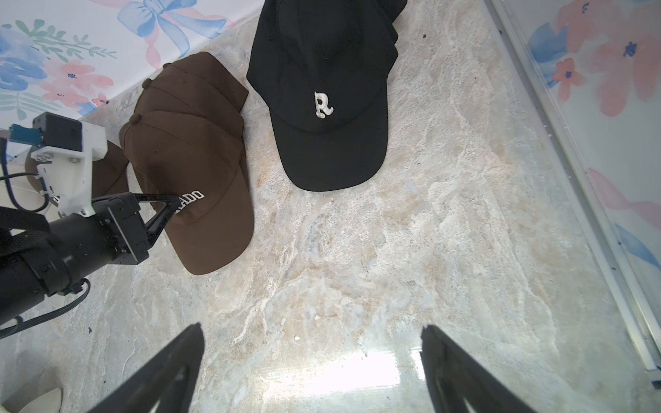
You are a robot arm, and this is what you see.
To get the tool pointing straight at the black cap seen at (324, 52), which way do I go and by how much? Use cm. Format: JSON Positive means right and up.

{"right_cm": 1, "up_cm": 12}

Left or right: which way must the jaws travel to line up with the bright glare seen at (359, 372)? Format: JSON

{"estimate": "right"}

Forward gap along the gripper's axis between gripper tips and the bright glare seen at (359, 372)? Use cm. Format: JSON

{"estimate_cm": 13}

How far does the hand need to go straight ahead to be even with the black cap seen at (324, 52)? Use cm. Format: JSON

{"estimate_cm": 25}

